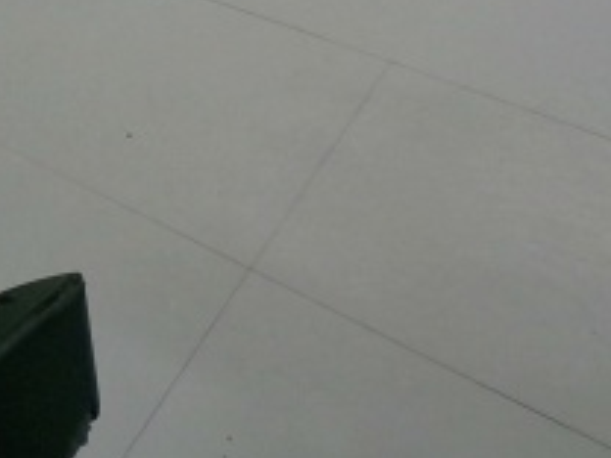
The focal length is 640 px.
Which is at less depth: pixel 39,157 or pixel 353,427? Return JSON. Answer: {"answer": "pixel 353,427"}
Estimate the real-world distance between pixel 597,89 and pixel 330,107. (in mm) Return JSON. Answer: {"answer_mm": 92}
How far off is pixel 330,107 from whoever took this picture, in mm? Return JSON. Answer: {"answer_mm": 226}
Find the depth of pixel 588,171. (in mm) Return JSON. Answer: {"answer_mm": 199}
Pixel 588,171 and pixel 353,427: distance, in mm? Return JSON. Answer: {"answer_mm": 110}
